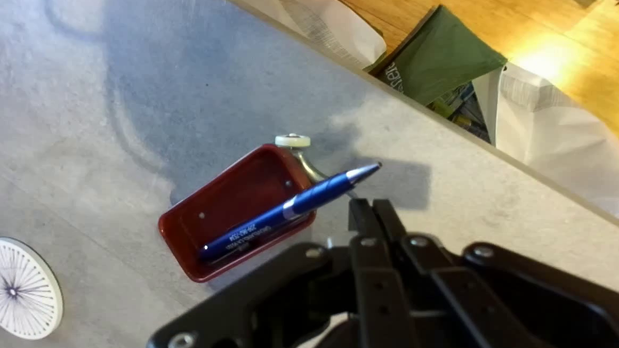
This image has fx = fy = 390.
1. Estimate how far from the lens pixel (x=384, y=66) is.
Roughly 90.6 cm.
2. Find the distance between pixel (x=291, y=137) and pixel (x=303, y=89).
Roughly 3.2 cm.
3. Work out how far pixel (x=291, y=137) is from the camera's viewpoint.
Roughly 24.1 cm.
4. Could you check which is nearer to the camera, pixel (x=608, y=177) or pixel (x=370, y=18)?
Pixel (x=608, y=177).
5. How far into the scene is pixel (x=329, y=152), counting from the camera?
Roughly 25.0 cm.
